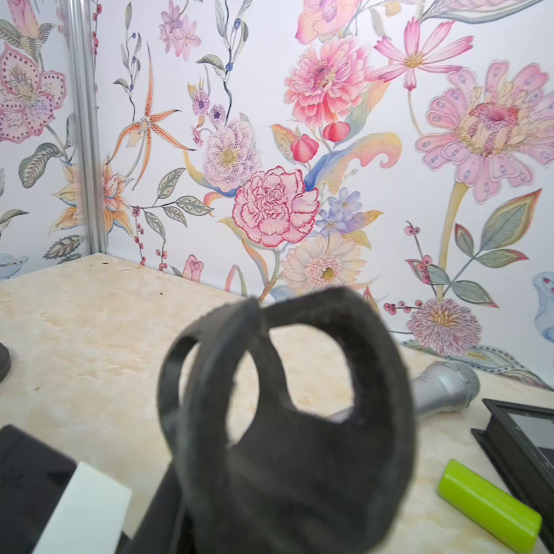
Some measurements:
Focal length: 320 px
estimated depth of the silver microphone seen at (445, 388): 34.0 cm.
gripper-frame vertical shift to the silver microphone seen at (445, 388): Down 16.5 cm.
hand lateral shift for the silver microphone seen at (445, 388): Right 22.0 cm.
